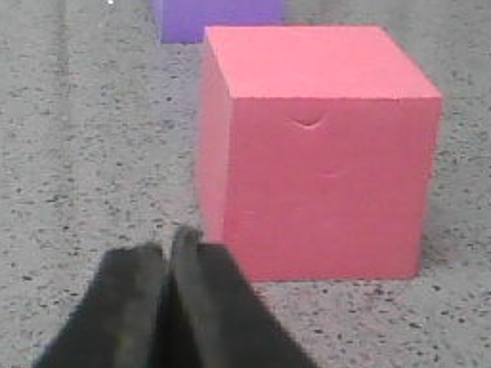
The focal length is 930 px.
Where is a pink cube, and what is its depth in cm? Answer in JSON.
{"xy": [318, 113], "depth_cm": 25.5}
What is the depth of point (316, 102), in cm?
25.3
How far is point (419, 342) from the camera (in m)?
0.254
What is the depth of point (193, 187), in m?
0.328
